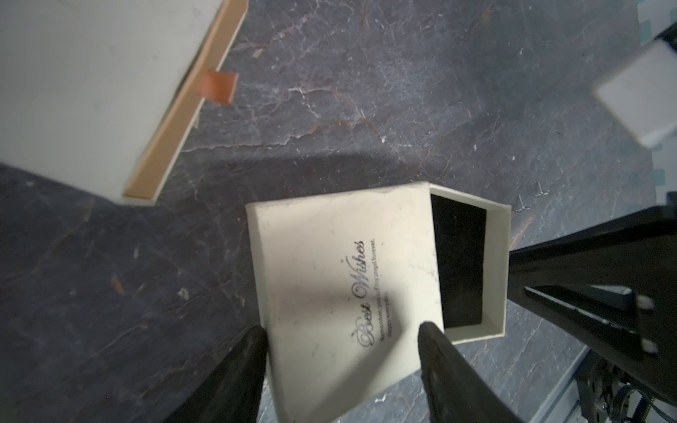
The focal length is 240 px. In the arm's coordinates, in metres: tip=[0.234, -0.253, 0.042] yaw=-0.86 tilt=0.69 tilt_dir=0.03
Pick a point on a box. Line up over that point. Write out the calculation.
Box: pixel (330, 271)
Where the gripper would land: (341, 339)
Gap right in the picture ≈ -0.008 m
Gap up in the picture ≈ 0.026 m
Picture right, in the arm's axes = (cos(yaw), sin(yaw)) = (cos(-0.86), sin(-0.86)) = (0.652, -0.758)
Picture up, in the arm's axes = (-sin(yaw), cos(yaw)) = (0.758, 0.652)
Move = gap right * picture right + gap up * picture up = -0.008 * (0.652, -0.758) + 0.026 * (0.758, 0.652) = (0.014, 0.023) m
Target = tip + move = (0.234, -0.253) + (0.014, 0.023) = (0.248, -0.230) m
Distance to move = sqrt(0.014^2 + 0.023^2) = 0.027 m
Lined up to begin with (within 0.02 m)? 0.027 >= 0.02, so no
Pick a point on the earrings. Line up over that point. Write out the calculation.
Earrings: pixel (522, 205)
Where the gripper would land: (341, 339)
Gap right in the picture ≈ 0.197 m
Gap up in the picture ≈ 0.054 m
Picture right, in the arm's axes = (cos(yaw), sin(yaw)) = (cos(-0.86), sin(-0.86)) = (0.652, -0.758)
Picture up, in the arm's axes = (-sin(yaw), cos(yaw)) = (0.758, 0.652)
Move = gap right * picture right + gap up * picture up = 0.197 * (0.652, -0.758) + 0.054 * (0.758, 0.652) = (0.169, -0.114) m
Target = tip + move = (0.234, -0.253) + (0.169, -0.114) = (0.403, -0.367) m
Distance to move = sqrt(0.169^2 + (-0.114)^2) = 0.204 m
Lined up to begin with (within 0.02 m)? 0.204 >= 0.02, so no
